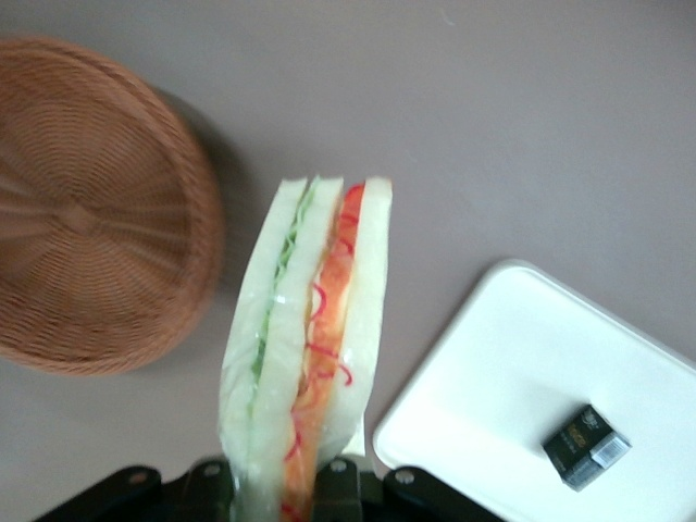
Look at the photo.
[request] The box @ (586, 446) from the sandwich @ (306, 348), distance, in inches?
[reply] About 16.5 in
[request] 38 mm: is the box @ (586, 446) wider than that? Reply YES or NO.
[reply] YES
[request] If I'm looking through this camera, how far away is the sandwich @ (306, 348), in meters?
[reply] About 0.118 m
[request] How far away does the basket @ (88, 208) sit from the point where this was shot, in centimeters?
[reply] About 40.2 cm
